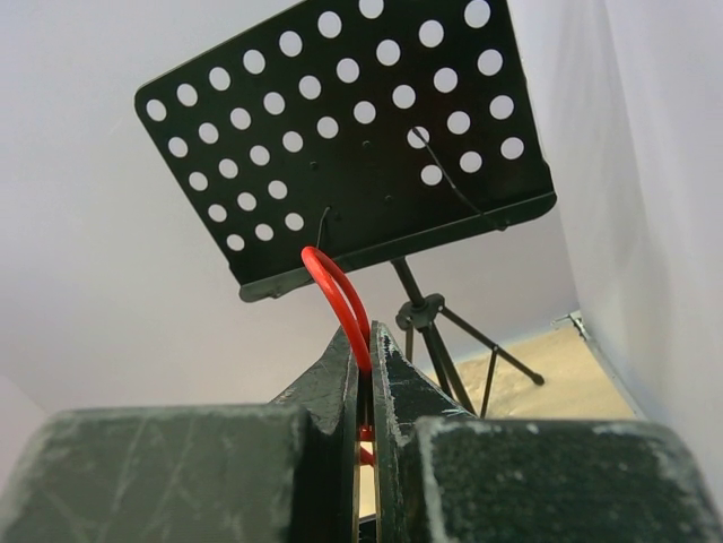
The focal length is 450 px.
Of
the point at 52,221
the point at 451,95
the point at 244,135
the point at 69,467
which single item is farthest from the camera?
the point at 52,221

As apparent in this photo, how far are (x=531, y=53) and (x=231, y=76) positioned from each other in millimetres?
442

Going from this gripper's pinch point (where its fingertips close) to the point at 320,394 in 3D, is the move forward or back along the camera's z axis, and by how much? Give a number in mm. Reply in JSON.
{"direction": "back", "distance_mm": 64}

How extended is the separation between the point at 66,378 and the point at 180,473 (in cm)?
117.2

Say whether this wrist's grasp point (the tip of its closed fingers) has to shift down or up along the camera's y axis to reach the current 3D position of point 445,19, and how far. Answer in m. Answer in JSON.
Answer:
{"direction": "up", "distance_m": 0.251}

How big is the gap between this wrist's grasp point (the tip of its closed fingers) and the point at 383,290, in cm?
73.6

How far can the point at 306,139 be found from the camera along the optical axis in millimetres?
476

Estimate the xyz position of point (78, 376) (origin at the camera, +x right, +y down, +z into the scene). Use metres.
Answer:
(-0.646, 0.216, 0.972)

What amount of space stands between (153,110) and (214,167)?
0.09 metres

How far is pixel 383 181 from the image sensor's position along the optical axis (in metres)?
0.49

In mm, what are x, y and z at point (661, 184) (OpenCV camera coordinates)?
(289, -93, 436)

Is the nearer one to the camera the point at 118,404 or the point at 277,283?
the point at 277,283

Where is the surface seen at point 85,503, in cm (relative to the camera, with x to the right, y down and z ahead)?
(-1.9, 1.5, 3.0)

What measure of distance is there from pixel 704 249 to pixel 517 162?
0.19 meters

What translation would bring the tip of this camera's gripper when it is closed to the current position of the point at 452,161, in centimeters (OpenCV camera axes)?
(8.7, -14.0, 31.5)

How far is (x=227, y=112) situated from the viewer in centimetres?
47.3

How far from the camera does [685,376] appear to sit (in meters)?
0.53

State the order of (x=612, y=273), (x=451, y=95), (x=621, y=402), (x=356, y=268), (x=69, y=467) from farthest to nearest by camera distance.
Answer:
1. (x=621, y=402)
2. (x=612, y=273)
3. (x=356, y=268)
4. (x=451, y=95)
5. (x=69, y=467)

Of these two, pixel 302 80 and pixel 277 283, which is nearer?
pixel 302 80

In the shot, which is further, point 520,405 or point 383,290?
point 383,290

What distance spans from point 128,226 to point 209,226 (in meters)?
0.34

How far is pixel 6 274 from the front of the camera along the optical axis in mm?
837

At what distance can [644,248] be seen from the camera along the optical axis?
20.54 inches

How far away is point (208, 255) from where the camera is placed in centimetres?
83.1

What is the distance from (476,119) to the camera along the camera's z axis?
43.9cm

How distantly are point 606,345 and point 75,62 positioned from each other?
99.6 centimetres

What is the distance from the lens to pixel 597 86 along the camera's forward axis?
0.49 metres
